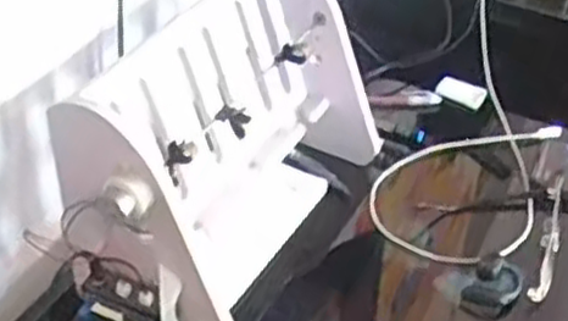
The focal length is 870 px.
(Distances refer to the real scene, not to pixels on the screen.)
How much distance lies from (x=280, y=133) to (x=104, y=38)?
0.554 ft

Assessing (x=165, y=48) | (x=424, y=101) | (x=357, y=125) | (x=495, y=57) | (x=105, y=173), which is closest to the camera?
(x=105, y=173)

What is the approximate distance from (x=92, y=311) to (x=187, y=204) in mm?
101

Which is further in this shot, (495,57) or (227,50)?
(495,57)

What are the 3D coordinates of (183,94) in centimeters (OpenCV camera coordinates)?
(-7.5, -4.9, 65.5)

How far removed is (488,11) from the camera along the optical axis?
936 mm

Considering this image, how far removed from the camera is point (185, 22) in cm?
65.7

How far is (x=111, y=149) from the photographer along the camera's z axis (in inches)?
21.74

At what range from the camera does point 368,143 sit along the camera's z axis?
79.1 cm

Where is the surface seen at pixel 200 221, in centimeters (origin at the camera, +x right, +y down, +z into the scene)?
(-6.2, 4.5, 65.8)

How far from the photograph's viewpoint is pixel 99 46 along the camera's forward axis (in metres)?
0.669

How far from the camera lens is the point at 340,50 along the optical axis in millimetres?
746

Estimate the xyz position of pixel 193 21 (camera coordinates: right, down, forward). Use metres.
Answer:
(-0.069, -0.106, 0.663)

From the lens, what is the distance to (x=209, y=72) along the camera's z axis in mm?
680

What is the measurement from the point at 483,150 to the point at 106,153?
0.412 m

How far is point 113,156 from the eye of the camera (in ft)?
1.816

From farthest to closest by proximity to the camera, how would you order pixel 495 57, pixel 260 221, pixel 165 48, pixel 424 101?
1. pixel 495 57
2. pixel 424 101
3. pixel 260 221
4. pixel 165 48

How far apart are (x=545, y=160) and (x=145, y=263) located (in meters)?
0.399

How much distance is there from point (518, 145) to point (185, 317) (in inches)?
15.13

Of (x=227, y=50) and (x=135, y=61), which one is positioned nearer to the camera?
(x=135, y=61)

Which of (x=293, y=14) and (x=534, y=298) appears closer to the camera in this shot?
(x=534, y=298)

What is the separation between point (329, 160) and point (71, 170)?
29.1cm

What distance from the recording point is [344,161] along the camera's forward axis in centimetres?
81.4
